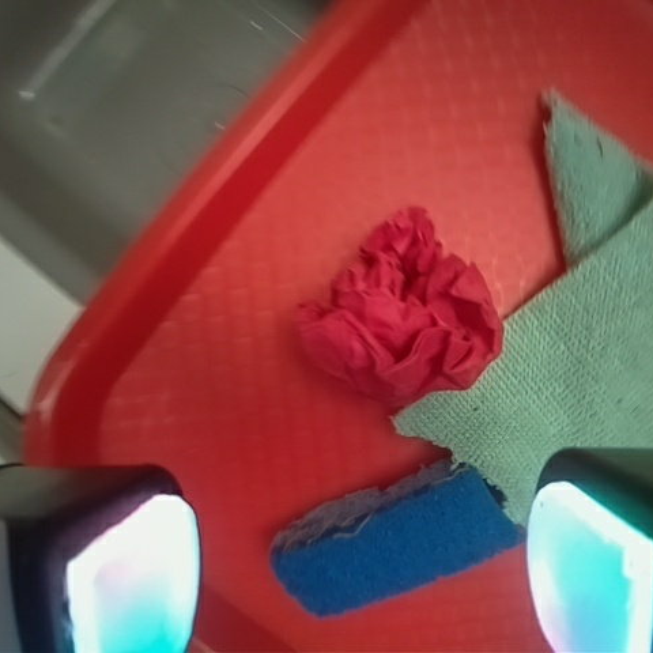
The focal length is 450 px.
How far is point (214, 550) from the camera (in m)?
0.157
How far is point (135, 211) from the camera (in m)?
0.159
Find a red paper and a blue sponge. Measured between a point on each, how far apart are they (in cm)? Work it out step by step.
Red paper: at (404, 323), depth ≈ 12.7 cm
Blue sponge: at (396, 539), depth ≈ 13.9 cm
Difference across the image ≈ 6.7 cm
Depth difference = 13.9 - 12.7 = 1.2 cm
Total distance = √(difference across the image² + depth difference²) = √(6.7² + 1.2²) = 6.8 cm
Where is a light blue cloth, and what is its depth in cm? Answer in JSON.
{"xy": [600, 366], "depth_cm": 15.0}
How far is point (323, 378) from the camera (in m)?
0.159
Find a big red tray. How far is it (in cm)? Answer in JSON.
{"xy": [257, 177], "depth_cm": 15.2}
